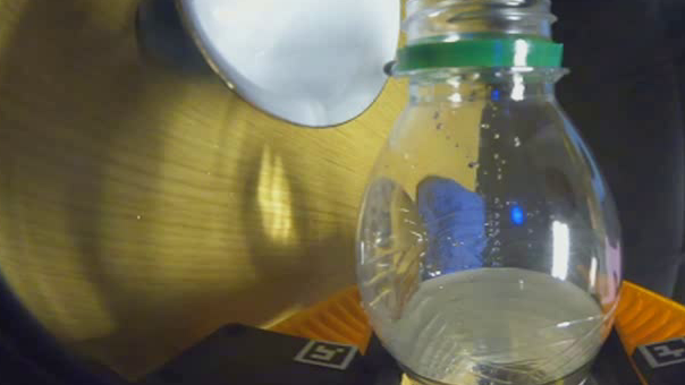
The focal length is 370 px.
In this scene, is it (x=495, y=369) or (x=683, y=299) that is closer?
(x=495, y=369)

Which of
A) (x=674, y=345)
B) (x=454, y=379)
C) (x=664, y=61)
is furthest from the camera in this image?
(x=664, y=61)

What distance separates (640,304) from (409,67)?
0.338 ft

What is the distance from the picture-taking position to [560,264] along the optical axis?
0.215ft

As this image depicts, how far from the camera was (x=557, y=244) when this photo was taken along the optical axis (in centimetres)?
6.5

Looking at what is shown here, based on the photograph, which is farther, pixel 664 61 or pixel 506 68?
pixel 664 61

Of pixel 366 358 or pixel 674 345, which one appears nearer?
pixel 674 345

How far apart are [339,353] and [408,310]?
0.023m

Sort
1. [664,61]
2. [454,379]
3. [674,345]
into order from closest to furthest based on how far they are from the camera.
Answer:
[674,345], [454,379], [664,61]

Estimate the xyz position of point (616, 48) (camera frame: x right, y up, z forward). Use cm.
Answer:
(32.3, 20.1, 31.3)

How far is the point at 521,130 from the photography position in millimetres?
67

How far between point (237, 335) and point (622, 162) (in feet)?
1.554

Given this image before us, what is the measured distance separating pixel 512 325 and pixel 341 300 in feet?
0.209

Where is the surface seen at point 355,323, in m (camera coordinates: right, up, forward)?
(0.001, -0.046, 0.108)

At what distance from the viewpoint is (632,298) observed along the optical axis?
0.271ft

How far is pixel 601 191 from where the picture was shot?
2.65 inches

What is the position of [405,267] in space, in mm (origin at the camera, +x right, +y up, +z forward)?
(13, -20, 81)

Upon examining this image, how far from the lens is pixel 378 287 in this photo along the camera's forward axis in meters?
0.089

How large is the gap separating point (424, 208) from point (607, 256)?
0.045 meters

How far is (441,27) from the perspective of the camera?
0.226 feet

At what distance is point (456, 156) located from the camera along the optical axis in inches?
2.83

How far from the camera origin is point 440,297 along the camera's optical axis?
0.254ft

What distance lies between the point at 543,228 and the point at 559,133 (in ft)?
0.079
